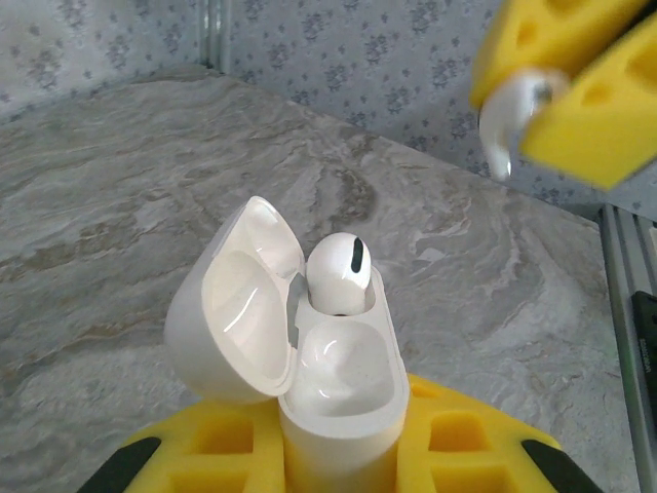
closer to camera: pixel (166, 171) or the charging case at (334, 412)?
the charging case at (334, 412)
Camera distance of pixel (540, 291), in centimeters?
43.6 centimeters
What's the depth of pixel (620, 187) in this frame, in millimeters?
566 millimeters
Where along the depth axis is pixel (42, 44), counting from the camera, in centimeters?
48.1 centimeters
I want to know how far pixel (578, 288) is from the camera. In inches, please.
17.9 inches
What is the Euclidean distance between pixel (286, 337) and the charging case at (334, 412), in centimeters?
1.5 centimeters
